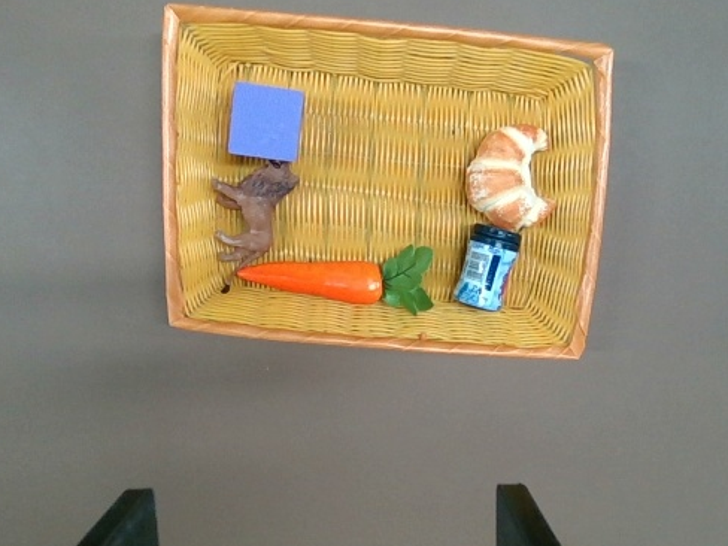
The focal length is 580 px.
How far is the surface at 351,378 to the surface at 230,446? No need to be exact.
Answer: 15cm.
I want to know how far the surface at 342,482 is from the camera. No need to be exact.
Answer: 62cm.
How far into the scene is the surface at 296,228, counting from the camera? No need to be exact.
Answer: 58cm.
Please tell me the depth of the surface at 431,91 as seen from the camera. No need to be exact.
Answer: 56cm.
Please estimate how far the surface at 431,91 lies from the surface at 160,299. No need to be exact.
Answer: 34cm.
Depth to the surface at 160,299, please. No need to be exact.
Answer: 59cm.
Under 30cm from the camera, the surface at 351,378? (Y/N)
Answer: N.
